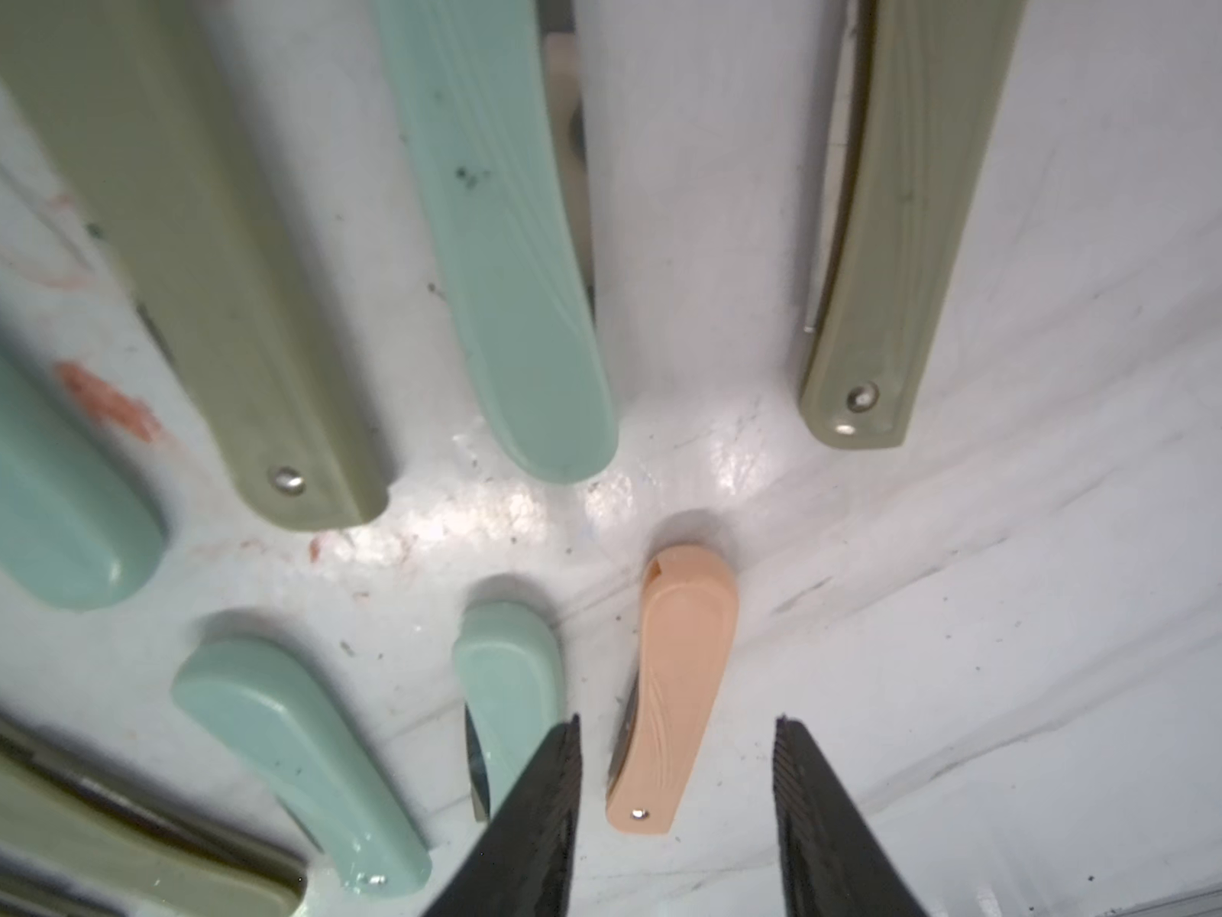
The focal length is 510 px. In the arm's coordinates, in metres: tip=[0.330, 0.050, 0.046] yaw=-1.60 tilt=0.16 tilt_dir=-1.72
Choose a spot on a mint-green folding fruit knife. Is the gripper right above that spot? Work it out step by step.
Mint-green folding fruit knife: pixel (507, 654)
Spot straight below the gripper: (664, 650)
Gap right in the picture ~ -0.033 m
Gap up in the picture ~ 0.003 m
Picture right, in the arm's axes = (cos(yaw), sin(yaw)) = (cos(-1.60), sin(-1.60)) = (-0.029, -1.000)
Picture up, in the arm's axes = (-sin(yaw), cos(yaw)) = (1.000, -0.029)
Move = gap right * picture right + gap up * picture up = -0.033 * (-0.029, -1.000) + 0.003 * (1.000, -0.029) = (0.004, 0.033) m
Goal = tip + move = (0.330, 0.050) + (0.004, 0.033) = (0.334, 0.083) m
Length of the move = sqrt(0.004**2 + 0.033**2) = 0.033 m
Lined up (within 0.02 m)? 0.033 >= 0.02, so no
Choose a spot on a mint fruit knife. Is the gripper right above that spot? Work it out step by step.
Mint fruit knife: pixel (247, 692)
Spot straight below the gripper: (664, 650)
Gap right in the picture ~ -0.086 m
Gap up in the picture ~ -0.001 m
Picture right, in the arm's axes = (cos(yaw), sin(yaw)) = (cos(-1.60), sin(-1.60)) = (-0.029, -1.000)
Picture up, in the arm's axes = (-sin(yaw), cos(yaw)) = (1.000, -0.029)
Move = gap right * picture right + gap up * picture up = -0.086 * (-0.029, -1.000) + (-0.001) * (1.000, -0.029) = (0.001, 0.086) m
Goal = tip + move = (0.330, 0.050) + (0.001, 0.086) = (0.331, 0.136) m
Length of the move = sqrt(0.001**2 + 0.086**2) = 0.086 m
Lined up (within 0.02 m)? 0.086 >= 0.02, so no
